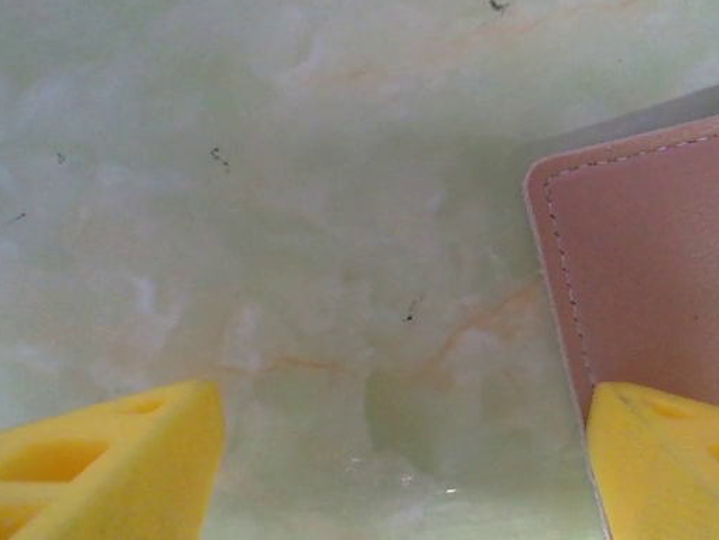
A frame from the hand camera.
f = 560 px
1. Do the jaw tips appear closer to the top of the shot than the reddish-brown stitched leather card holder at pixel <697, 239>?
No
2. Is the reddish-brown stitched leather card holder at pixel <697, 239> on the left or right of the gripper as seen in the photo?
Right
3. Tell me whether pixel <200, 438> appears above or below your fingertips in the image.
Below
